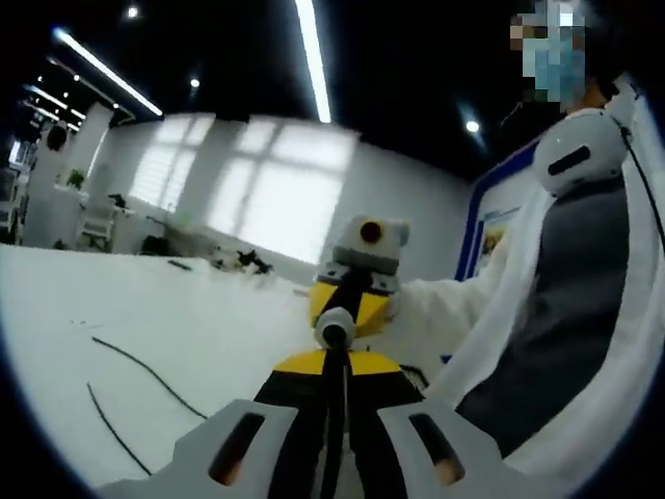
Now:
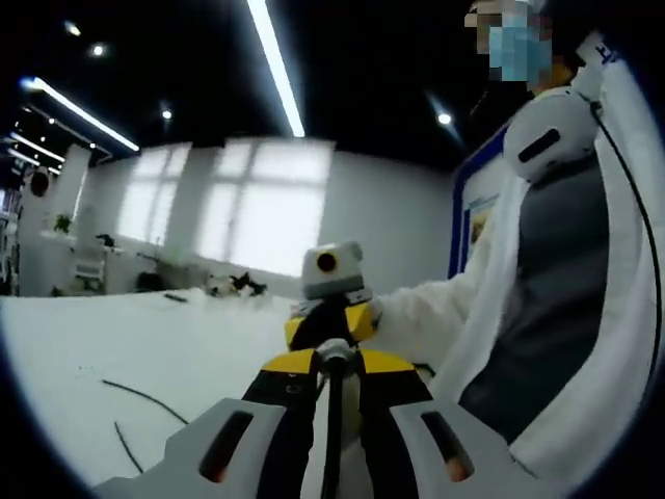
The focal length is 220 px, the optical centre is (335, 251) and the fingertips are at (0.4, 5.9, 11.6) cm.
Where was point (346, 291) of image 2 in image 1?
[375, 271]
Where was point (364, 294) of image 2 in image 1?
[389, 284]
